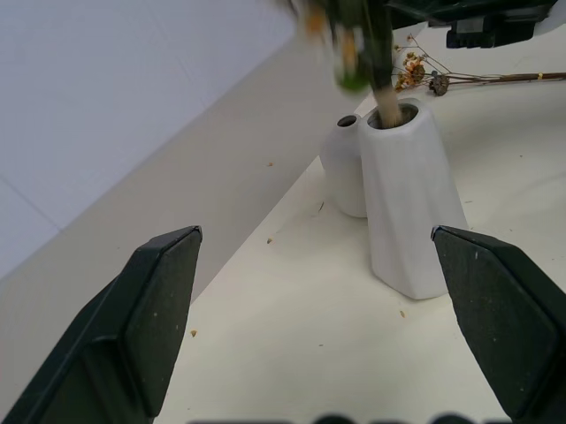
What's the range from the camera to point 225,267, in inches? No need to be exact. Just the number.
14
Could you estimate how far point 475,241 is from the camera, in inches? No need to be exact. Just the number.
3
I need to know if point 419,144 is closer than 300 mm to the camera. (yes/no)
Yes
